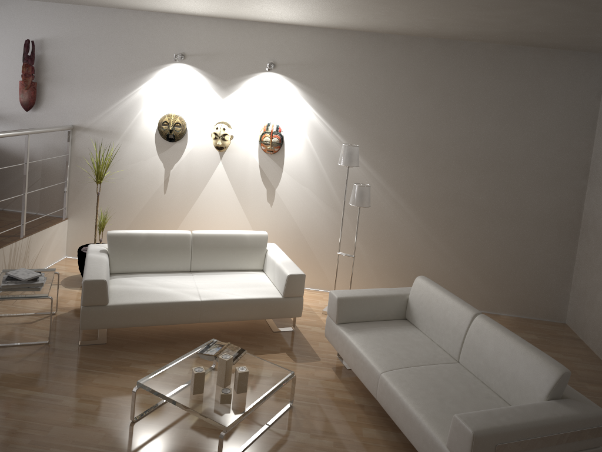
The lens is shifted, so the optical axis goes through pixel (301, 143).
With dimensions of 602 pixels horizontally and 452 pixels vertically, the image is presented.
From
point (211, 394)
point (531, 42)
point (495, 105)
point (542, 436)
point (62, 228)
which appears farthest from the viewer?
point (62, 228)

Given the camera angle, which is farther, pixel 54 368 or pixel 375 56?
pixel 375 56

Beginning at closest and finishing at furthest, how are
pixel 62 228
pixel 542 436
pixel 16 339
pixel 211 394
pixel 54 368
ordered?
pixel 542 436, pixel 211 394, pixel 54 368, pixel 16 339, pixel 62 228

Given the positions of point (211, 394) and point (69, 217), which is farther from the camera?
point (69, 217)

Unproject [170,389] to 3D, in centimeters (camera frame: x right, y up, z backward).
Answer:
(-79, -148, -310)

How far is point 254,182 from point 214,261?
1.09 meters

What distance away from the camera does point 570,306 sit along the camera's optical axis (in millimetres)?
5334

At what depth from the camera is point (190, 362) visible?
343 cm

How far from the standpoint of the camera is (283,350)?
4.22 meters

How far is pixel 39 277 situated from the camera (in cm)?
402

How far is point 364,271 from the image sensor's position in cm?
554

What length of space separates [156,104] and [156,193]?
3.19 feet

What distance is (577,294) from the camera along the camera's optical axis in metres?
5.23

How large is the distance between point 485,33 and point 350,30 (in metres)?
1.37

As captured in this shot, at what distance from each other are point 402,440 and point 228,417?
3.78ft

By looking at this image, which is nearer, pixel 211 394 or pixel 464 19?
pixel 211 394

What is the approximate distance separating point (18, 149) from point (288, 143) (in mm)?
3041

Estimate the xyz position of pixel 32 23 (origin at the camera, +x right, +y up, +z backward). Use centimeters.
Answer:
(-293, 131, -561)

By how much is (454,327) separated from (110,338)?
2.67 m

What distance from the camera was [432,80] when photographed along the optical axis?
530 centimetres

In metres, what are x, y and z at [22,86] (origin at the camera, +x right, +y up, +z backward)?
(-3.03, 0.62, -5.60)

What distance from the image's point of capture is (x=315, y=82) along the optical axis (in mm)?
5405

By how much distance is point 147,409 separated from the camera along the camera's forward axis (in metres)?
3.27
